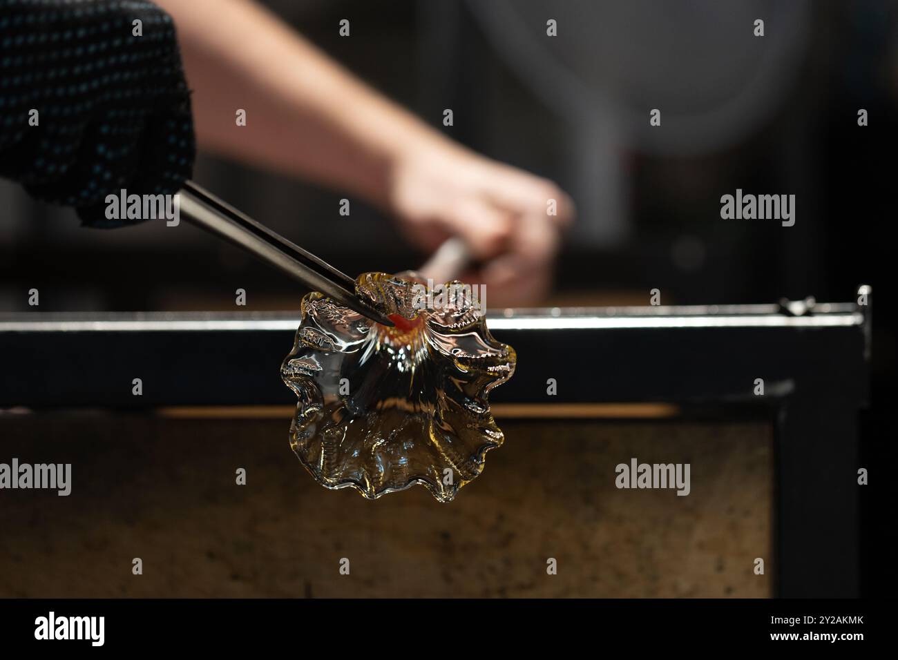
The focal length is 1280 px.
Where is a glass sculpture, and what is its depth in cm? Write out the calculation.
Location: (396, 389)
Opposite edges: (306, 468), (482, 311)
Size in the image = √((482 - 306)² + (468 - 311)²) = 236 px
Physical size ≈ 11.8 cm
Depth = focal length × physical size / size in the image = 1280 × 11.8 / 236 = 64.0 cm
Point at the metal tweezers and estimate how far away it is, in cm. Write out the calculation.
Location: (272, 248)
Opposite edges: (180, 193), (392, 324)
Size in the image = √((392 - 180)² + (324 - 193)²) = 249 px
Physical size ≈ 11.7 cm
Depth = focal length × physical size / size in the image = 1280 × 11.7 / 249 = 60.1 cm
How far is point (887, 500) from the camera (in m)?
0.761
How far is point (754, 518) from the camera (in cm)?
70.4
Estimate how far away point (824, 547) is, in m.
0.689
